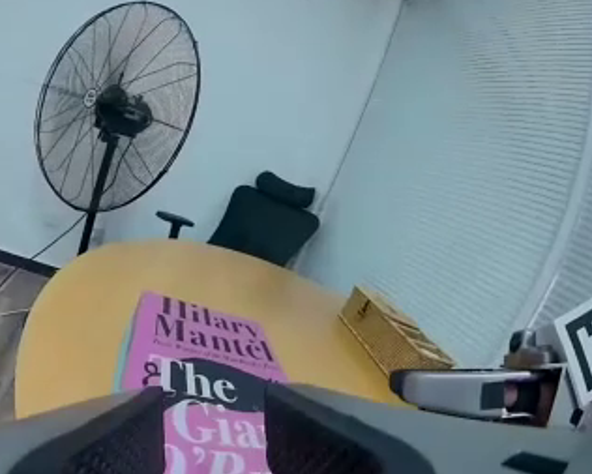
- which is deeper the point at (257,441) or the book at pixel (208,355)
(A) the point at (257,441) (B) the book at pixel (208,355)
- (B)
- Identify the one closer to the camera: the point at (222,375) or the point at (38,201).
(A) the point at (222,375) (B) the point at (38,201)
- (A)
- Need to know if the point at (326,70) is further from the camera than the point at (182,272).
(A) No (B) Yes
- (B)
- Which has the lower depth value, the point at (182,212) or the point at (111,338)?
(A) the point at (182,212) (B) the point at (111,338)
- (B)
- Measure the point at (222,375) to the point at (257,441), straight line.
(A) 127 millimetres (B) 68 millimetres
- (B)
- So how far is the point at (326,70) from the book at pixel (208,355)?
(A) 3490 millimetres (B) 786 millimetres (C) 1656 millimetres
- (C)
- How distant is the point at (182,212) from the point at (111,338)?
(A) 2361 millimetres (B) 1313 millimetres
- (B)
